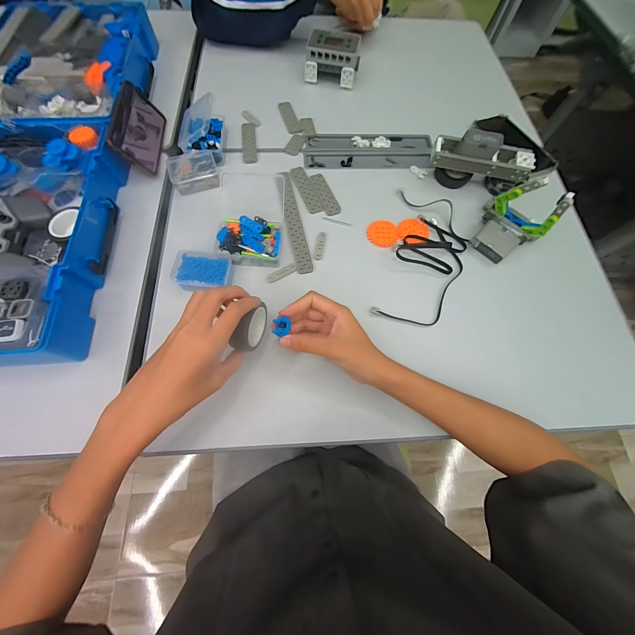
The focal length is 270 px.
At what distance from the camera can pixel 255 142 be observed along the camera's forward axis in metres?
0.502

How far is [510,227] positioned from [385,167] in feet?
0.774

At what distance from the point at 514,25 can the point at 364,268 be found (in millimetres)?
2269

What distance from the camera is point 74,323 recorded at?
1.095ft

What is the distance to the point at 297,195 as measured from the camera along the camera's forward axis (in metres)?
0.457

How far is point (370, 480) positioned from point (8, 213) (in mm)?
615

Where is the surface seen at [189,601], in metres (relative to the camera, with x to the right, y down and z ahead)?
(-0.120, 0.265, 0.252)

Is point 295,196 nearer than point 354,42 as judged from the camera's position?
Yes

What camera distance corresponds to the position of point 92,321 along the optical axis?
36.3 cm

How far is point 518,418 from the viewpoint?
0.996 feet

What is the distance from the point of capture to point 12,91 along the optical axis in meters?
0.449

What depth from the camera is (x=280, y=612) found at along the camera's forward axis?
0.243m

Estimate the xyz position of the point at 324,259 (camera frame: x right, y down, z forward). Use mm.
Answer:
(12, -91, 424)

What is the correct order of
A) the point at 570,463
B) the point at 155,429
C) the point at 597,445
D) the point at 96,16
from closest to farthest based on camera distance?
the point at 155,429
the point at 570,463
the point at 96,16
the point at 597,445

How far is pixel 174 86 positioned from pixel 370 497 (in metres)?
0.840

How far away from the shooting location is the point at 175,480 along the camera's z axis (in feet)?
2.734

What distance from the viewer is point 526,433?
0.299m

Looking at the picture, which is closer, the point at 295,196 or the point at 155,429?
the point at 155,429

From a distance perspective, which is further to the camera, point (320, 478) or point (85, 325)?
point (320, 478)

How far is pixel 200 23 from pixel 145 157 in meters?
0.375

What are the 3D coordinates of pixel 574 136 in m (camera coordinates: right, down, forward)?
(1.008, -0.712, 1.060)

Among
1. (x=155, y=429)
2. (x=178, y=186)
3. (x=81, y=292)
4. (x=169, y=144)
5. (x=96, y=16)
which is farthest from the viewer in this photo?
(x=96, y=16)

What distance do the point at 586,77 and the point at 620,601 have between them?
4.025 ft
